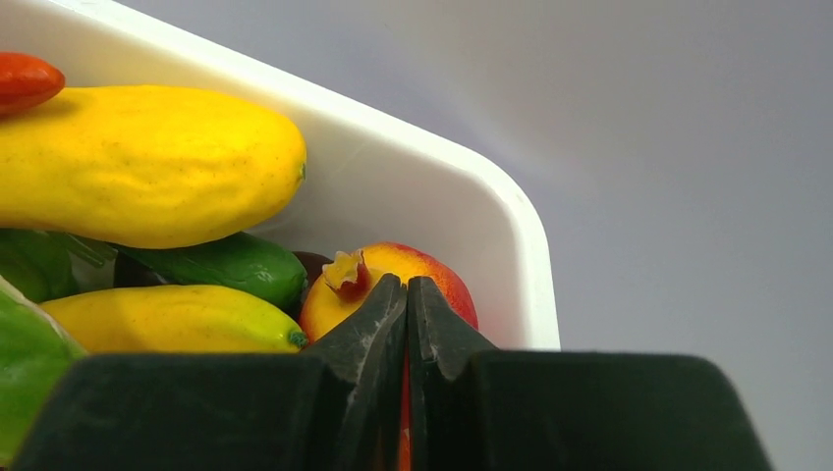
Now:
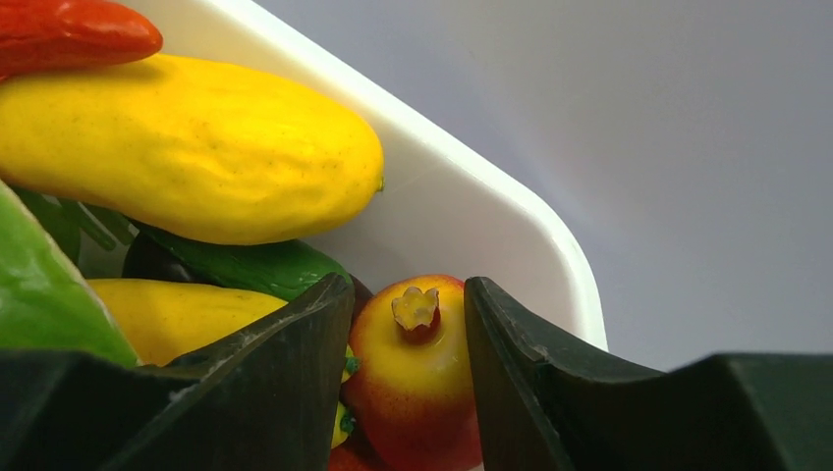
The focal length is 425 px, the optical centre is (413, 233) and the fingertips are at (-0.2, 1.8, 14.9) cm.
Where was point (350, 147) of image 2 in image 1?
[257, 142]
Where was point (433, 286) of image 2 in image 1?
[368, 254]
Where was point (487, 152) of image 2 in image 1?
[418, 119]
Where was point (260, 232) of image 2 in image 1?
[190, 232]
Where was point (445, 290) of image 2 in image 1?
[379, 252]
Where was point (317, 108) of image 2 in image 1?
[224, 111]
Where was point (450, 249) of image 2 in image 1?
[403, 216]
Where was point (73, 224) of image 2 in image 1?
[60, 248]
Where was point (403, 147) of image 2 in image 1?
[331, 131]
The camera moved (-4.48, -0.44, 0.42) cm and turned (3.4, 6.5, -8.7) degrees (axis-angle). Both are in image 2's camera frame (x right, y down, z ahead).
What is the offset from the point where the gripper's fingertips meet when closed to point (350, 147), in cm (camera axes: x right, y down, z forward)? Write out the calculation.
In image 1: (257, 142)
Lens distortion: small
Without the rotation = (257, 142) rotated by (-3.4, -6.5, 8.7) degrees = (217, 137)
Parallax in x = 217 - 350 = -133 px
Pixels from centre = 217 - 413 = -196 px
Depth = (focal length · move right - pixels from centre · move ahead) / parallax = (425 · (-4.48) - (-196) · 0.42) / (-133) = (-1904 - (-82.32)) / (-133) = -1821.68 / (-133) = 13.7 cm
Right of the camera = (x - centre x) · depth / focal length = (350 - 413) · 13.7 / 425 = -2.0 cm
Down from the camera = (y - centre y) · depth / focal length = (147 - 233) · 13.7 / 425 = -2.8 cm
From the fingertips = (right, down, depth) - fingertips = (-2.0, -2.8, 13.7) - (-0.2, 1.8, 14.9) = (-1.8, -4.6, -1.2) cm
Would the fingertips close on that exact spot? no
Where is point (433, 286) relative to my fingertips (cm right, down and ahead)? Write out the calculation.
In image 1: (368, 254)
Lens distortion: small
Without the rotation = (368, 254) rotated by (-3.4, -6.5, 8.7) degrees = (314, 269)
Parallax in x = 314 - 433 = -119 px
Pixels from centre = 314 - 413 = -99 px
Depth = (focal length · move right - pixels from centre · move ahead) / parallax = (425 · (-4.48) - (-99) · 0.42) / (-119) = (-1904 - (-41.58)) / (-119) = -1862.42 / (-119) = 15.7 cm
Right of the camera = (x - centre x) · depth / focal length = (433 - 413) · 15.7 / 425 = 0.7 cm
Down from the camera = (y - centre y) · depth / focal length = (286 - 233) · 15.7 / 425 = 2.0 cm
From the fingertips = (right, down, depth) - fingertips = (0.7, 2.0, 15.7) - (-0.2, 1.8, 14.9) = (0.9, 0.2, 0.8) cm
Would the fingertips close on that exact spot? yes
